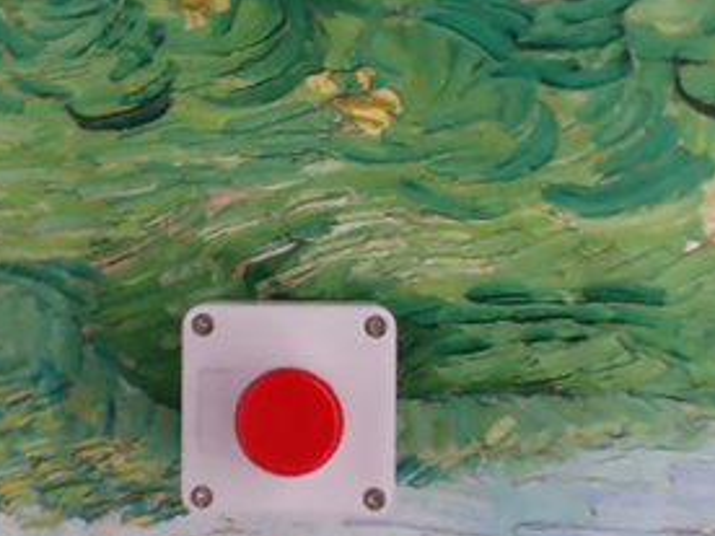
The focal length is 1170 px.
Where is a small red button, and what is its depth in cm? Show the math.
Location: (291, 420)
Endpoints: (290, 368), (290, 475)
Apparent size = 475 - 368 = 107 px
True size ≈ 3.4 cm
Distance = focal length * true size / apparent size = 1170 * 3.4 / 107 = 37.2 cm
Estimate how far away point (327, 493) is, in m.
0.393
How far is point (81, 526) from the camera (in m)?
0.465
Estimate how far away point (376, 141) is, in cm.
45.9
